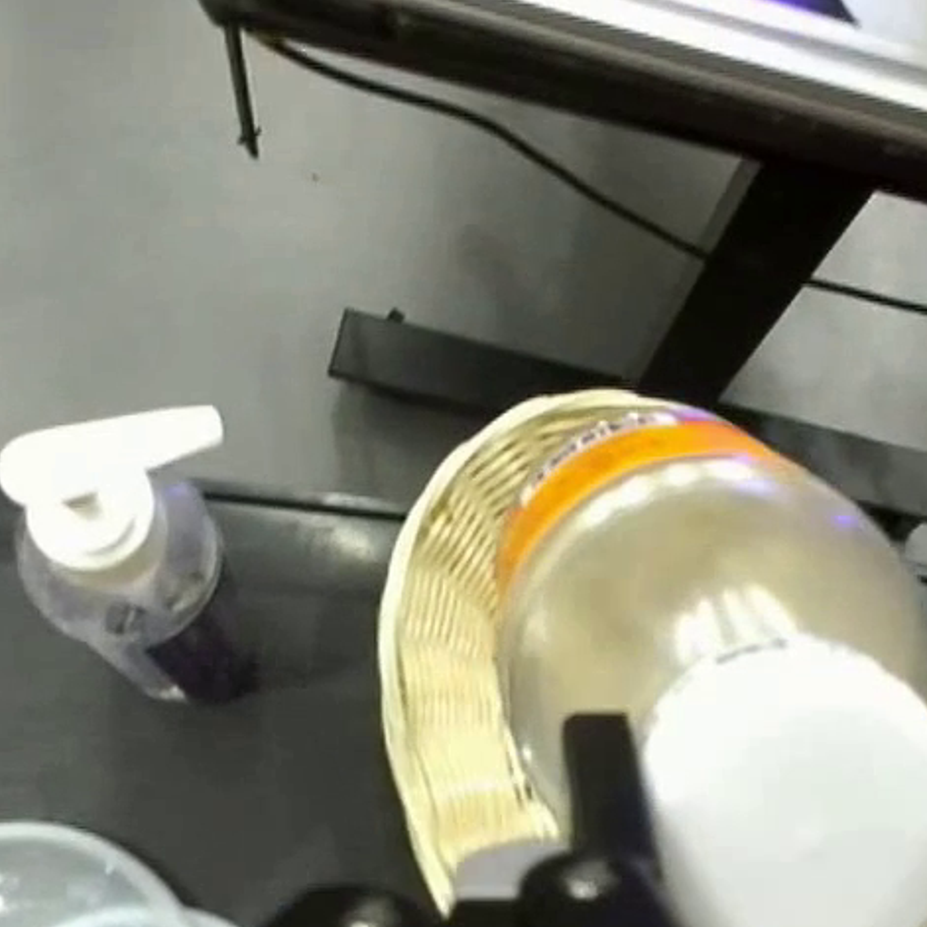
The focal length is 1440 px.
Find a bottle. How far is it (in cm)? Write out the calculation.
Position in the image: (121, 542)
Edges: (21, 577), (222, 551)
Size in pixels = √((222 − 21)² + (577 − 551)²) = 203 px
Real size ≈ 4.6 cm
Depth = focal length × real size ÷ size in pixels = 1440 × 4.6 ÷ 203 = 32.6 cm
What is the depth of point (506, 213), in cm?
145.3
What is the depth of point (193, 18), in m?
1.449
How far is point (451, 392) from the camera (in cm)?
137.4
